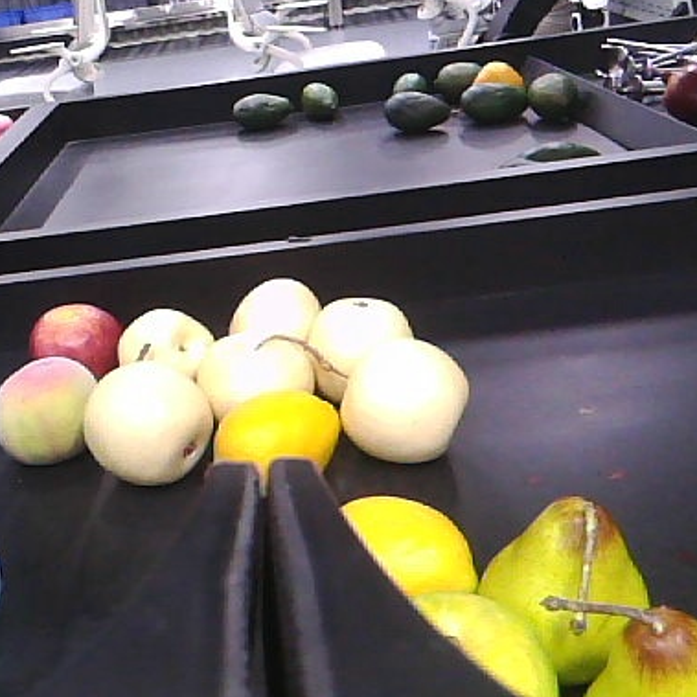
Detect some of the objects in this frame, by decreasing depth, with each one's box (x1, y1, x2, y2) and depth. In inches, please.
yellow lemon: [474, 61, 524, 86]; 53.8 in
red apple: [29, 303, 123, 379]; 28.4 in
green apple: [228, 278, 320, 340]; 27.4 in
green apple: [118, 307, 213, 377]; 27.0 in
green apple: [307, 298, 412, 403]; 25.7 in
green apple: [195, 331, 314, 419]; 24.8 in
green apple: [83, 360, 213, 486]; 23.0 in
green apple: [340, 338, 469, 463]; 22.3 in
yellow lemon: [213, 390, 340, 478]; 22.2 in
yellow lemon: [340, 495, 478, 596]; 17.4 in
green pear: [478, 497, 649, 686]; 15.6 in

